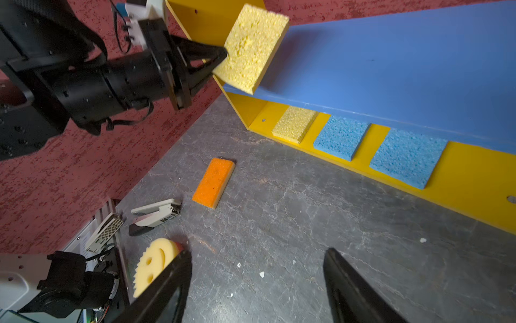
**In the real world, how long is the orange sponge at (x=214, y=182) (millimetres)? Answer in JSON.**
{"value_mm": 115}

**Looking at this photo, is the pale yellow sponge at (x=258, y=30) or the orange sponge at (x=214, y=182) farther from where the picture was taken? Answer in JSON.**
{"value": "orange sponge"}

